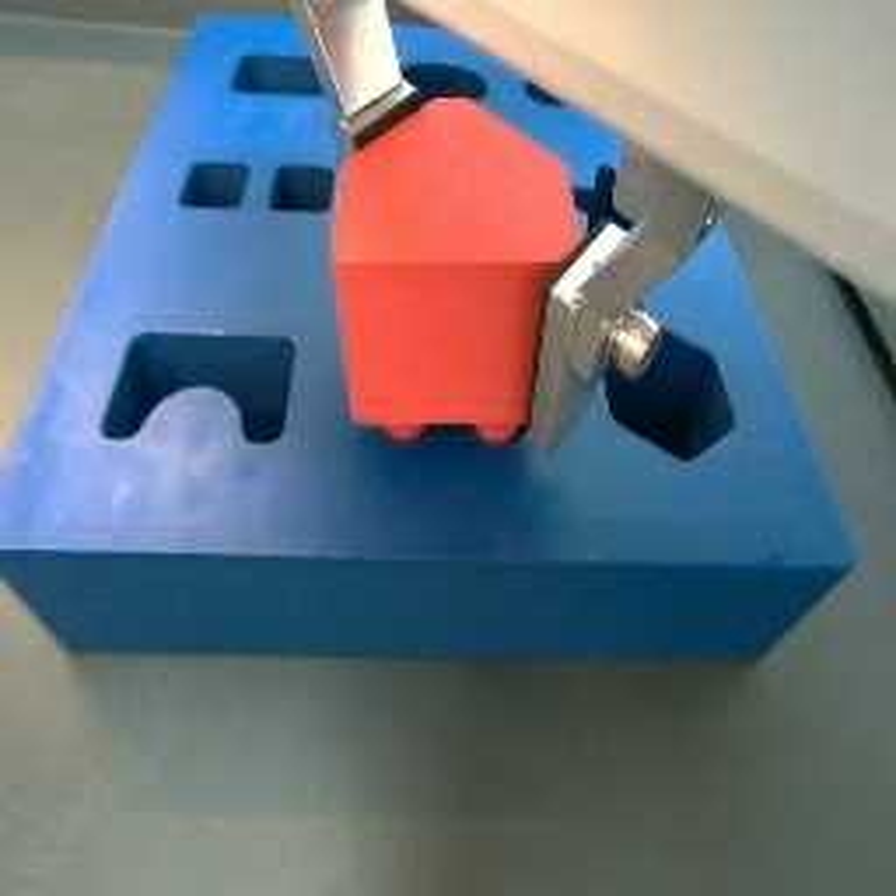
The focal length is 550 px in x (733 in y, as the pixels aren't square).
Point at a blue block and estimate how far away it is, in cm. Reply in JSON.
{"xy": [187, 467], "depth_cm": 14.4}
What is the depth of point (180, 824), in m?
0.149
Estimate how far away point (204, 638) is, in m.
0.163
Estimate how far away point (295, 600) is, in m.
0.149
